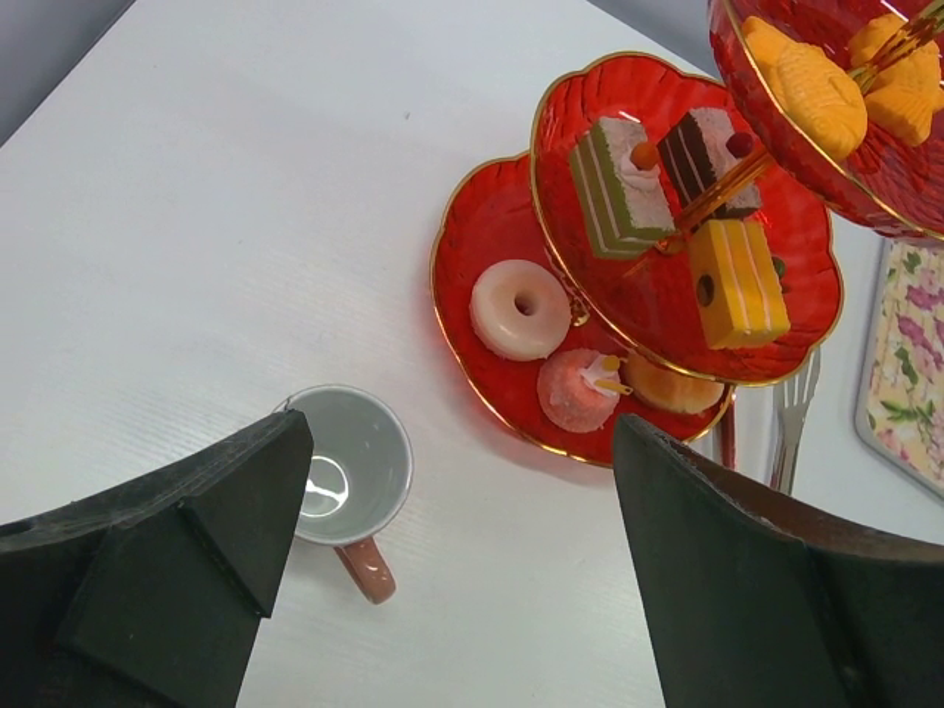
[request] Sideways move to line up with the pale doughnut near (519, 306), please. Report lengths in centimeters.
[reply] 3.0 centimetres right
[request] How far must the jaws travel forward to reach the level of the pale doughnut near (519, 306) in centimeters?
[reply] 19.1 centimetres
